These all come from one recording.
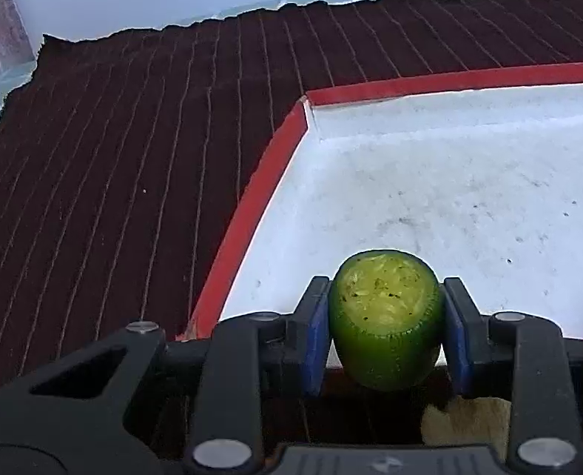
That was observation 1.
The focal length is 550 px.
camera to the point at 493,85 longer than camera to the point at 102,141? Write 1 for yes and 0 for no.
0
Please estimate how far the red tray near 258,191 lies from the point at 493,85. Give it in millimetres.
149 millimeters
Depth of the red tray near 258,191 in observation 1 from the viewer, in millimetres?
276 millimeters
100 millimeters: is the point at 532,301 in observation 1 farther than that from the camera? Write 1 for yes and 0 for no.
1
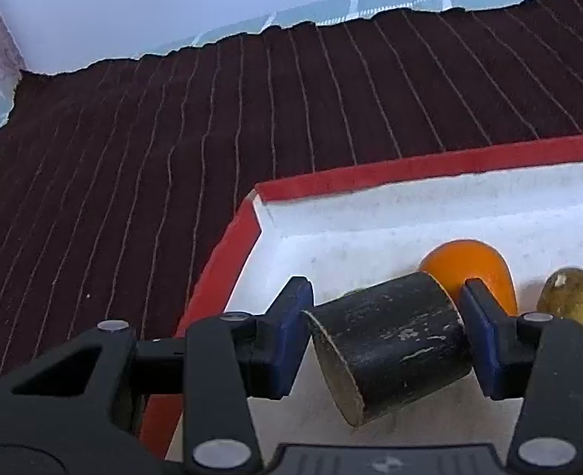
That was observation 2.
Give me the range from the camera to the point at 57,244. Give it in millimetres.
356 millimeters
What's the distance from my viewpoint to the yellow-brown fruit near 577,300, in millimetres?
169 millimeters
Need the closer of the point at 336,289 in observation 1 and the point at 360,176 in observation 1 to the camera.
the point at 336,289 in observation 1
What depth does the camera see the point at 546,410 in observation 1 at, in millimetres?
69 millimeters
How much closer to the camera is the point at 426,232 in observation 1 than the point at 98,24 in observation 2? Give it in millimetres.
673 millimeters
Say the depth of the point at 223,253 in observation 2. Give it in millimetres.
240 millimeters
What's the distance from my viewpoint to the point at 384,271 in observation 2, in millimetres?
240 millimeters
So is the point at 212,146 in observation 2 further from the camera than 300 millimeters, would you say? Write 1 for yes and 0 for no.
1
